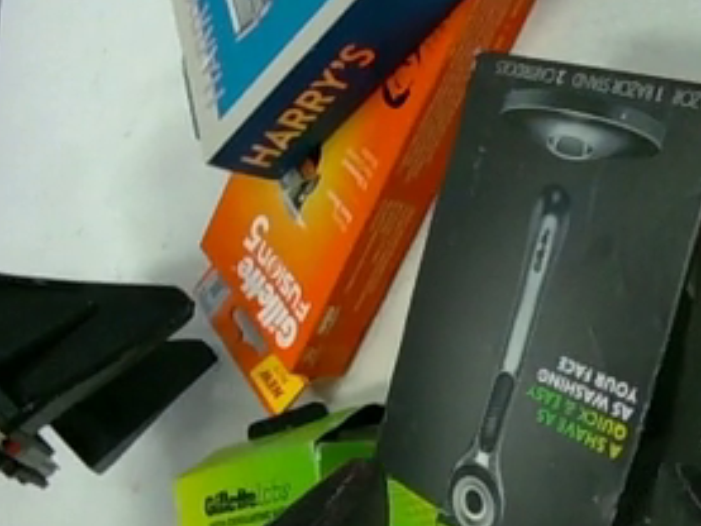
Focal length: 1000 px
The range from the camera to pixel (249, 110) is 38.5 cm.
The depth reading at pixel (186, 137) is 55.5 cm.
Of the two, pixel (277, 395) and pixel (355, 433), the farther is pixel (277, 395).
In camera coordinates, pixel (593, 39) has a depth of 33.3 cm.
